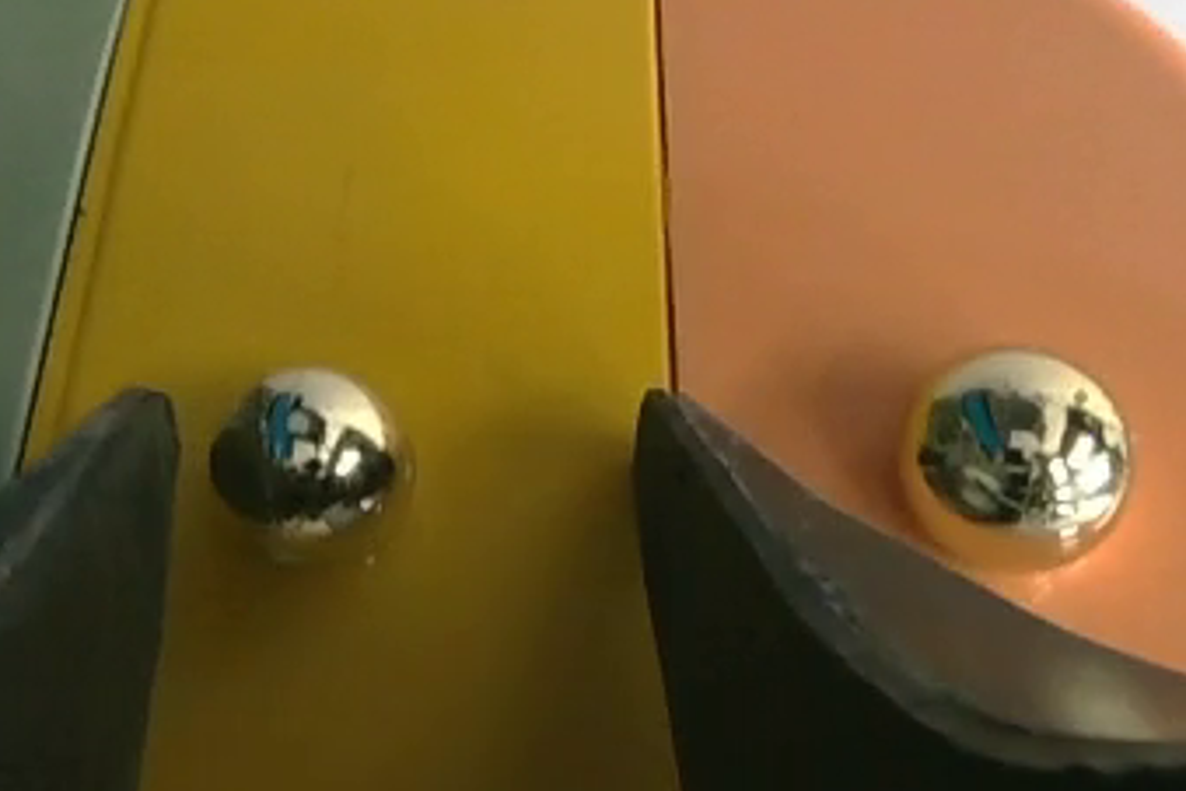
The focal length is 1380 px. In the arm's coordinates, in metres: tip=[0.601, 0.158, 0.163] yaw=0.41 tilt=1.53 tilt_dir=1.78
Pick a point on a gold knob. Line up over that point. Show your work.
Gold knob: at (309, 456)
Where the gripper would land: (413, 427)
Gap right in the image ≈ -0.007 m
Gap up in the image ≈ -0.004 m
Image right, in the arm's axes = (cos(yaw), sin(yaw)) = (cos(0.41), sin(0.41)) = (0.917, 0.399)
Image up, in the arm's axes = (-sin(yaw), cos(yaw)) = (-0.399, 0.917)
Move = gap right × image right + gap up × image up = -0.007 × (0.917, 0.399) + (-0.004) × (-0.399, 0.917) = (-0.005, -0.006) m
New position = tip + move = (0.601, 0.158) + (-0.005, -0.006) = (0.596, 0.152) m
Length of the move = √((-0.005)² + (-0.006)²) = 0.008 m
Lined up already (within 0.02 m)? 0.008 < 0.02, so yes
